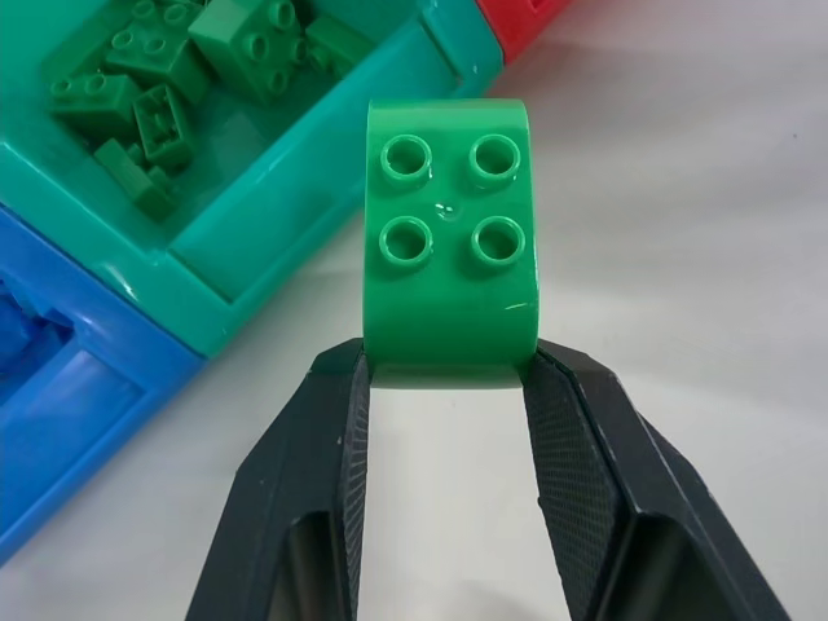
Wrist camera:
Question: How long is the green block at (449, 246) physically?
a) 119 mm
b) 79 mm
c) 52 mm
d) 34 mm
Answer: c

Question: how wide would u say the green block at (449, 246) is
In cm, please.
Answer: 2.9 cm

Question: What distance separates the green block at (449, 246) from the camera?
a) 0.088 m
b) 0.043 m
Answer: a

